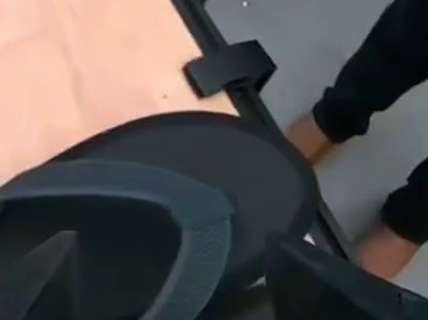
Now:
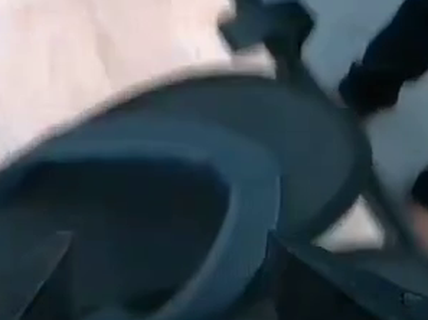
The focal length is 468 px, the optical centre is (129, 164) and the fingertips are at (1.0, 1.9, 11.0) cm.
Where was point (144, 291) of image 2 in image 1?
out of view
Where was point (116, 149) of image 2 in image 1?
[84, 185]
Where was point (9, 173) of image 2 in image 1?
out of view
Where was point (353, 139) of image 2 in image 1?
[304, 180]
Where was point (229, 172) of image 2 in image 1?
[183, 211]
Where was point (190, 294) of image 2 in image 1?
out of view
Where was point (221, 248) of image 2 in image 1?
[174, 281]
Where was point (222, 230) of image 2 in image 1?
[175, 264]
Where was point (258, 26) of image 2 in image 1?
[221, 74]
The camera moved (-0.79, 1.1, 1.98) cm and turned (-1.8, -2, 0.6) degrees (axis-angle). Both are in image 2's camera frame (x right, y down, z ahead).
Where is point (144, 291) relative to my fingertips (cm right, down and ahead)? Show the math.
Match in image 1: out of view, so can't triangulate
Depth ≈ 21.2 cm
Right of the camera = (x - centre x) × depth / focal length = (144 - 129) × 21.2 / 468 = 0.7 cm
Down from the camera = (y - centre y) × depth / focal length = (291 - 164) × 21.2 / 468 = 5.8 cm
Offset = (right, down, depth) - fingertips = (0.7, 5.8, 21.2) - (1.0, 1.9, 11.0) = (-0.3, 3.9, 10.2) cm
Between the fingers? no
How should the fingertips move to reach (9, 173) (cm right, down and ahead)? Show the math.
Match in image 1: out of view, so can't triangulate
Depth ≈ 21.3 cm
Right of the camera = (x - centre x) × depth / focal length = (9 - 129) × 21.3 / 468 = -5.5 cm
Down from the camera = (y - centre y) × depth / focal length = (173 - 164) × 21.3 / 468 = 0.4 cm
Offset = (right, down, depth) - fingertips = (-5.5, 0.4, 21.3) - (1.0, 1.9, 11.0) = (-6.5, -1.5, 10.3) cm
Between the fingers? no
